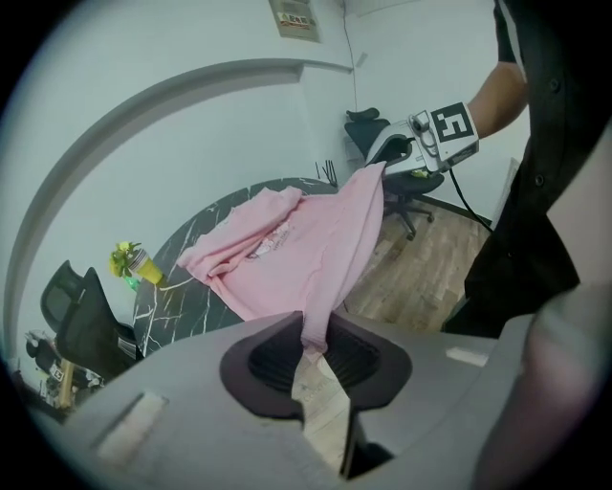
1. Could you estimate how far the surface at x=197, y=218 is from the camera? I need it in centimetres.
59.4
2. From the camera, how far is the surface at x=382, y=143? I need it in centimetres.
22.0
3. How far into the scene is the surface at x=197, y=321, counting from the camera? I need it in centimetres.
21.1
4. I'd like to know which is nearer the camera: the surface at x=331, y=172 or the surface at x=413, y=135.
surface at x=413, y=135
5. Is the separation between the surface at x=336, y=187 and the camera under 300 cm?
Yes.
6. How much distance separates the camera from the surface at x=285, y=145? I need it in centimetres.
107.1
